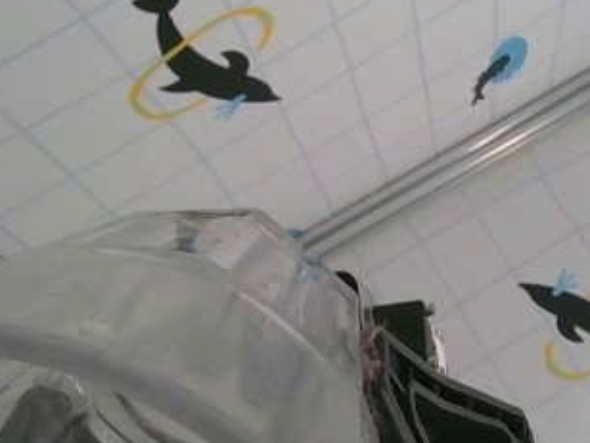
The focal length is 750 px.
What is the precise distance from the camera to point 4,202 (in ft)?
2.078

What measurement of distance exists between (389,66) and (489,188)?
24.7 centimetres

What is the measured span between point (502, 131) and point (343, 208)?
21.0 centimetres

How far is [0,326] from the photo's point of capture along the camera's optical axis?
7.7cm

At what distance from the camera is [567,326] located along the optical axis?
2.642 ft

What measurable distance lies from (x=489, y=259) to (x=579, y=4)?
290mm

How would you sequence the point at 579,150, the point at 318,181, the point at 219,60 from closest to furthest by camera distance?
the point at 219,60, the point at 318,181, the point at 579,150

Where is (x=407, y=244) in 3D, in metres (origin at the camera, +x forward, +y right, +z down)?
(0.889, 0.134, 0.028)

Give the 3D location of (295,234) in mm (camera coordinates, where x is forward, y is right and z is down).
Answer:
(891, 3, 17)

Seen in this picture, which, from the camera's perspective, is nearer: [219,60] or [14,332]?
[14,332]

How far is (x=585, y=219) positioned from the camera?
84.5 cm

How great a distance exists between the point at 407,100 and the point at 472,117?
0.397 ft

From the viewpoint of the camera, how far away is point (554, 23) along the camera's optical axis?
78.0 cm

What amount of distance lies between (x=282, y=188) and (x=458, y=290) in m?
0.236

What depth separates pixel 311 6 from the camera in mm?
609

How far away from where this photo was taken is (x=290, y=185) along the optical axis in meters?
0.806

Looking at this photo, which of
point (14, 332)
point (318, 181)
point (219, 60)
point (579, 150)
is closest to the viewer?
point (14, 332)

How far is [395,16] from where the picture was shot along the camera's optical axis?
2.169ft

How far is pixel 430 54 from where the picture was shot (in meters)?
0.729

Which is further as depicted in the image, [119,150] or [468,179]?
[468,179]

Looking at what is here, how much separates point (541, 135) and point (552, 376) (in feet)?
0.958

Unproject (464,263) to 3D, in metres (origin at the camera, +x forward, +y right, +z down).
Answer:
(0.862, 0.198, 0.049)

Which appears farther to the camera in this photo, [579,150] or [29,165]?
[579,150]
